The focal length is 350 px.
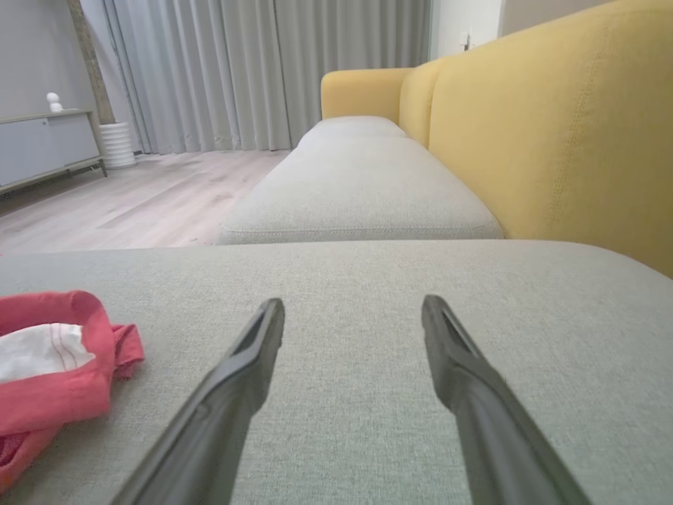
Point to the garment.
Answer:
(4, 392)

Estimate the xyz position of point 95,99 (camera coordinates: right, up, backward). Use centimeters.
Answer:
(-207.8, 131.5, -309.5)

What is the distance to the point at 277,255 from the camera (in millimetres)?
424

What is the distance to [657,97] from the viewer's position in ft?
1.533

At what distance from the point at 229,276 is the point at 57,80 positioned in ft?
11.236

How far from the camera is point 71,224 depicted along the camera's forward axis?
5.924 ft

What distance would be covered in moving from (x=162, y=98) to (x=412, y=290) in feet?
13.420

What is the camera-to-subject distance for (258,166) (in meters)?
2.943

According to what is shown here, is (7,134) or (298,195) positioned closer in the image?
(298,195)

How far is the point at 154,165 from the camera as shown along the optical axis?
3.188 m

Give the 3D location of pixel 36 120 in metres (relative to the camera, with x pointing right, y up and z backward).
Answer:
(-1.882, 0.826, -2.227)

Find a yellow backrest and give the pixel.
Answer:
[586,126]

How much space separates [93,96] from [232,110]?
1.184 meters

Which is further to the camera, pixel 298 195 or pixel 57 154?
pixel 57 154

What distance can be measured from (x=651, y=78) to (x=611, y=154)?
106 mm

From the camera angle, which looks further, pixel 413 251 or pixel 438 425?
pixel 413 251

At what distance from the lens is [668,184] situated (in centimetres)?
50.9

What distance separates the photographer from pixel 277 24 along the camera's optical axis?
333.5 centimetres

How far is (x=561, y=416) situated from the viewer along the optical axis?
0.198 m
